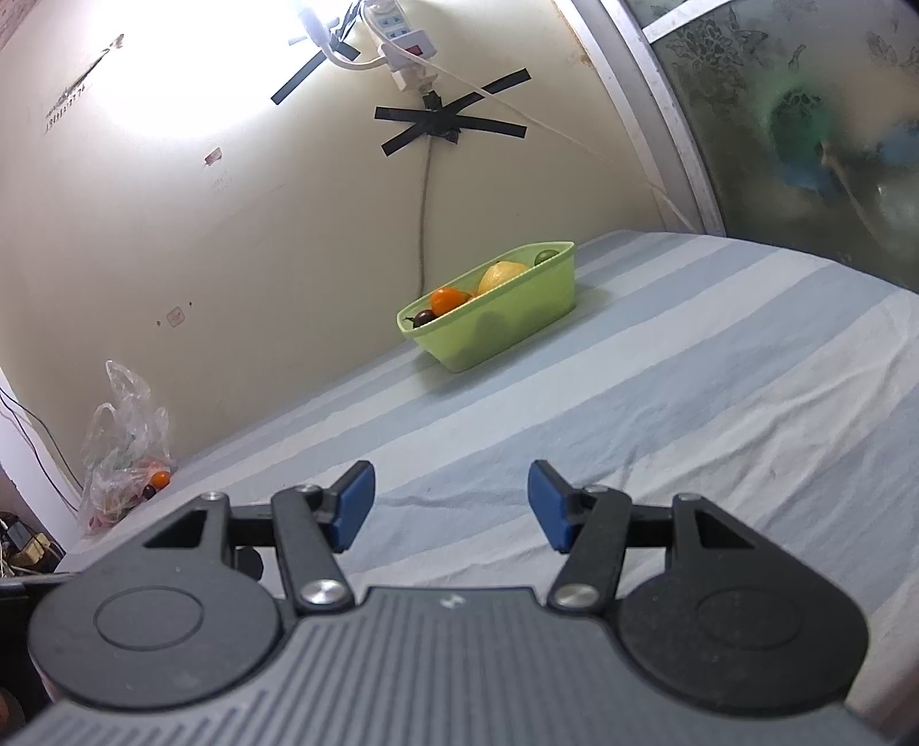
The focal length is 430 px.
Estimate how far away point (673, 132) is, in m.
0.484
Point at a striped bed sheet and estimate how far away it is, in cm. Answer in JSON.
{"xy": [751, 376], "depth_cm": 18.1}
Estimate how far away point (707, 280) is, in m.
0.289
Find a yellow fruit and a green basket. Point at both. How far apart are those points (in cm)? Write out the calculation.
Yellow fruit: at (499, 273), depth ≈ 37.9 cm
Green basket: at (512, 311), depth ≈ 35.9 cm
Gap across the image ≈ 3.9 cm
Depth gap = 37.9 − 35.9 = 2.0 cm
Straight-line distance = √(gap across the image² + depth gap²) = √(3.9² + 2.0²) = 4.4 cm
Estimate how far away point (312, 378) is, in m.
0.649
